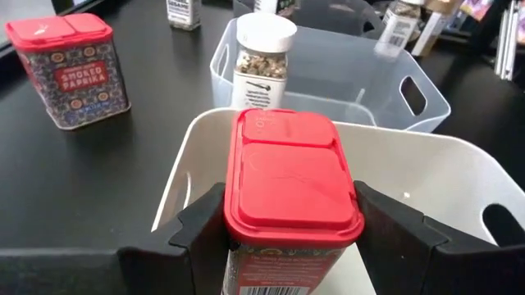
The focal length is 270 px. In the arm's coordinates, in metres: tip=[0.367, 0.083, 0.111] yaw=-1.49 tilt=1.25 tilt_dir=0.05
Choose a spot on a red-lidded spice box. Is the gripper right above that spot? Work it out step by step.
Red-lidded spice box: pixel (289, 170)
Where the gripper would land: (289, 196)
Error right in the picture ≈ -0.003 m
Error up in the picture ≈ -0.004 m
Picture right, in the arm's axes = (cos(yaw), sin(yaw)) = (cos(-1.49), sin(-1.49)) = (0.081, -0.997)
Picture up, in the arm's axes = (-sin(yaw), cos(yaw)) = (0.997, 0.081)
Move = error right · picture right + error up · picture up = -0.003 · (0.081, -0.997) + (-0.004) · (0.997, 0.081) = (-0.004, 0.003) m
Goal = tip + move = (0.367, 0.083) + (-0.004, 0.003) = (0.363, 0.086) m
Distance to move = √((-0.004)² + 0.003²) = 0.005 m
Lined up (within 0.02 m)? 0.005 < 0.02, so yes
